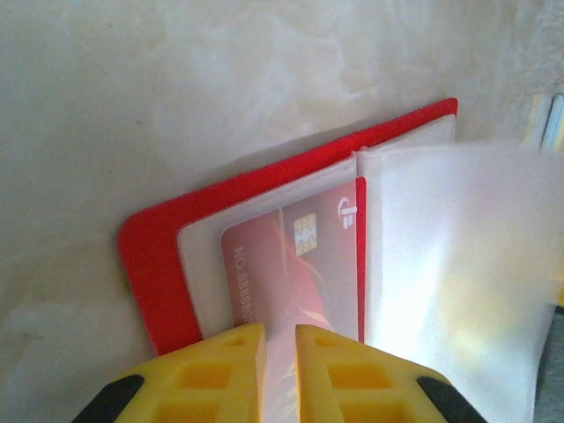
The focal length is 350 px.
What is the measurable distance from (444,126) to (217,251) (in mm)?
120

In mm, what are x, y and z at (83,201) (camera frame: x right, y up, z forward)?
(-35, 2, 62)

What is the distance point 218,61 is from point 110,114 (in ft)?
0.086

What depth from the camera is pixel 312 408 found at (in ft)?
0.187

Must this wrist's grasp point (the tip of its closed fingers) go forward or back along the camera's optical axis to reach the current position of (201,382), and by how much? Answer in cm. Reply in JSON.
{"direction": "back", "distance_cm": 2.1}

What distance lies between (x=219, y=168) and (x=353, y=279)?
0.066 metres

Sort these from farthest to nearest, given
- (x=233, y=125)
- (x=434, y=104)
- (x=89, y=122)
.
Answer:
(x=434, y=104), (x=233, y=125), (x=89, y=122)

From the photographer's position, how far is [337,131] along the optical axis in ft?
0.356

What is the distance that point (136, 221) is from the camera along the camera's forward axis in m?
0.067

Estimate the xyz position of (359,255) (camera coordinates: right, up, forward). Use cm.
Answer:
(2.9, -1.4, 12.1)

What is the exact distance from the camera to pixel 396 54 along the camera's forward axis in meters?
0.122

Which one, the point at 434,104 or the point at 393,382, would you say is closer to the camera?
the point at 393,382

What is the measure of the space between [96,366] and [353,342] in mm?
55

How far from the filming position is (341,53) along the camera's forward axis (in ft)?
0.334

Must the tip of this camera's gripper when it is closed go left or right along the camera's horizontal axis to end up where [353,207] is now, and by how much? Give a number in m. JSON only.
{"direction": "right", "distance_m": 0.025}

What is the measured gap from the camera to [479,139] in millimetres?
203

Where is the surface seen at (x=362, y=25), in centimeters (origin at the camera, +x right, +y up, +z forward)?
(2.7, 5.8, 10.6)

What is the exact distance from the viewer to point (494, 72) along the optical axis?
0.196 metres

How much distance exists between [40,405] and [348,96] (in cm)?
10.8

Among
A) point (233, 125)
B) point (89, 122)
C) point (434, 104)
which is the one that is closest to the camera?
point (89, 122)

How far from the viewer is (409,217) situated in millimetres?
141

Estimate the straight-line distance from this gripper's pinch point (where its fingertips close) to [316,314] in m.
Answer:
0.021

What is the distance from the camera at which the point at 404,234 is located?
0.141 m

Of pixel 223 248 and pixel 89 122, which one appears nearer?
pixel 89 122

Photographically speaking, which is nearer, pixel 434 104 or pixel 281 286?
pixel 281 286

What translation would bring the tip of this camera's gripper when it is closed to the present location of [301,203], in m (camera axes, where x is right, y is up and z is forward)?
(0.006, 0.037, 0.003)

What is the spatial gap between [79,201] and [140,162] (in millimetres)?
13
